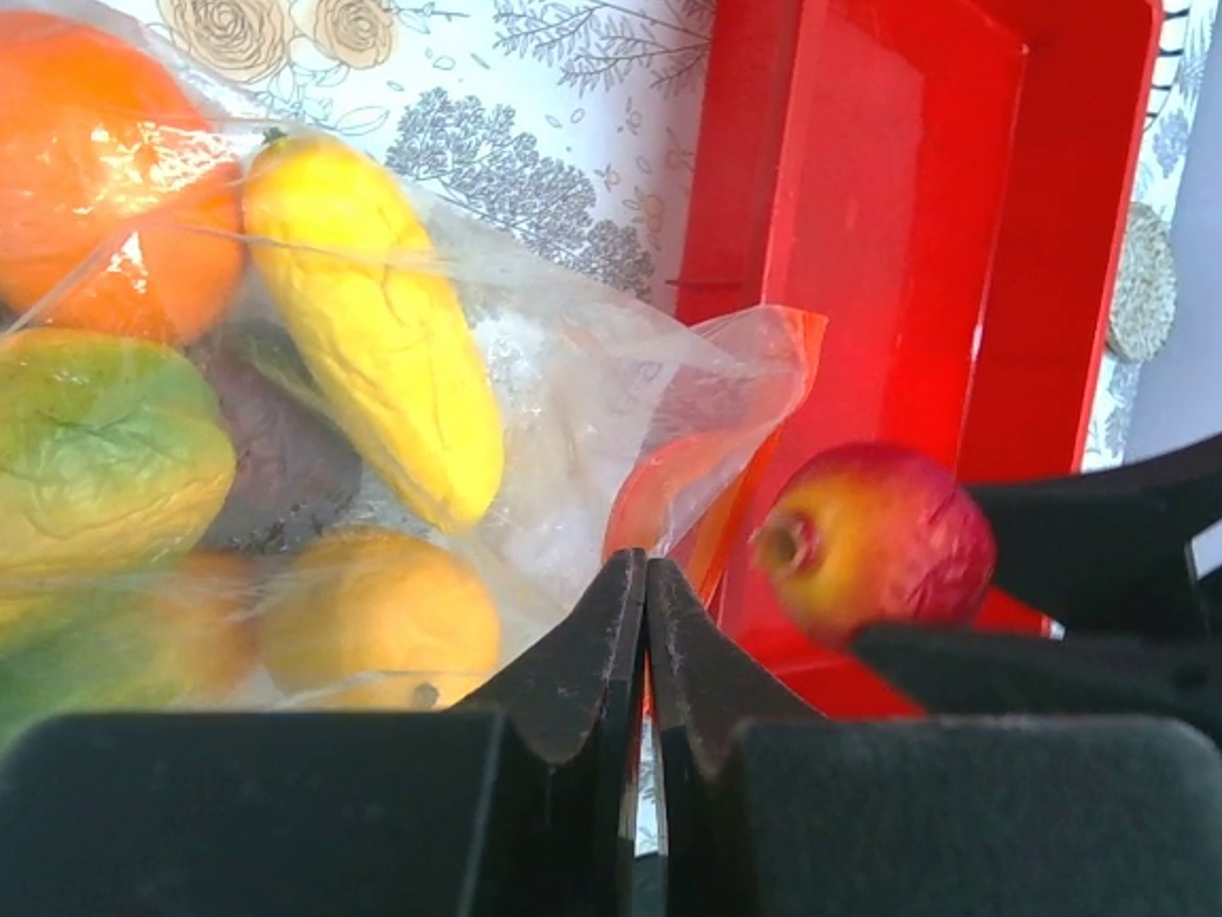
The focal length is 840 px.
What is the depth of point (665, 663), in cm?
9.3
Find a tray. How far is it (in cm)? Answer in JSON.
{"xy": [926, 122], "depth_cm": 47.5}
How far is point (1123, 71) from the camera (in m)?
0.482
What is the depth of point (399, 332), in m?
0.232
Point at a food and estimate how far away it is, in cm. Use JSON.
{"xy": [873, 535], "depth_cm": 22.6}
